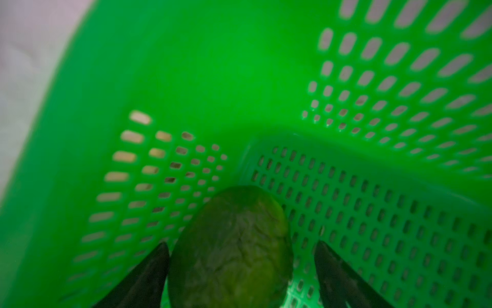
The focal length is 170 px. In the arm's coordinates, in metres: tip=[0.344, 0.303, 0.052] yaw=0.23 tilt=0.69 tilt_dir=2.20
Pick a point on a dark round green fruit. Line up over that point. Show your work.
Dark round green fruit: pixel (231, 257)
Spot straight below the gripper: (240, 251)
Offset right in the image: about 0.002 m
Offset up in the image: about 0.004 m
Image right, in the arm's axes = (cos(yaw), sin(yaw)) = (cos(0.23), sin(0.23)) = (0.974, 0.228)
Image up, in the arm's axes = (-sin(yaw), cos(yaw)) = (-0.228, 0.974)
Move = offset right * image right + offset up * image up = 0.002 * (0.974, 0.228) + 0.004 * (-0.228, 0.974) = (0.001, 0.004) m
Target = tip + move = (0.344, 0.303) + (0.001, 0.004) = (0.345, 0.307) m
Length of the move = sqrt(0.001^2 + 0.004^2) = 0.004 m
Lined up to begin with (within 0.02 m)? 0.004 < 0.02, so yes
